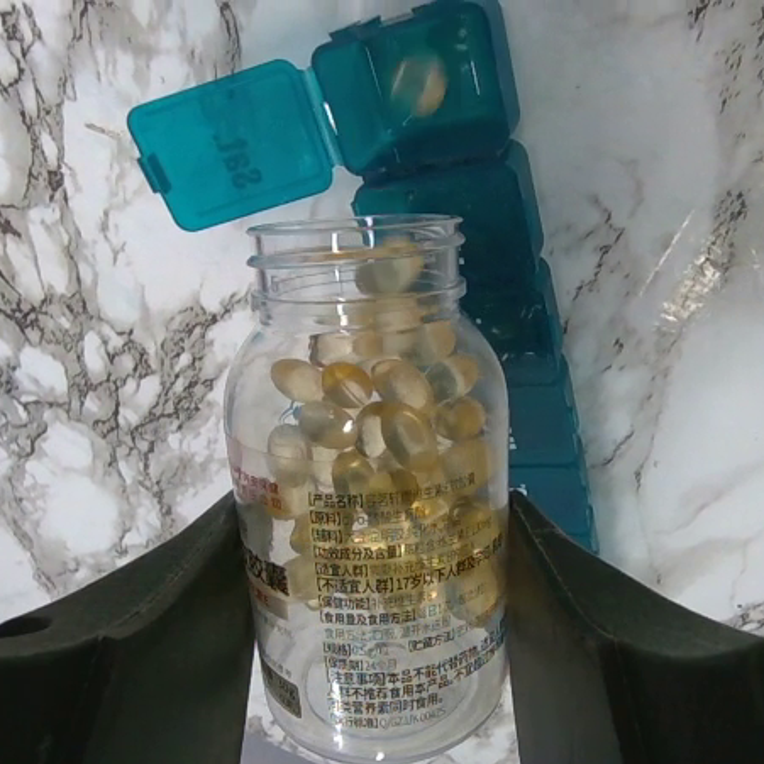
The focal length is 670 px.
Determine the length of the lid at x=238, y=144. 0.041 m
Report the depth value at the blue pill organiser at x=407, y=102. 0.135 m
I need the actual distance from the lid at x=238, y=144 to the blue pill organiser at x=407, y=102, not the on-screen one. 0.038 m
